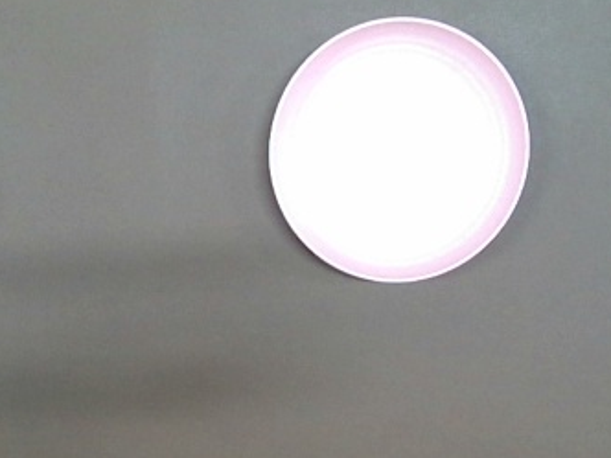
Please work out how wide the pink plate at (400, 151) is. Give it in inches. 7.8 inches.
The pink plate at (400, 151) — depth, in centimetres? 55.6 centimetres.
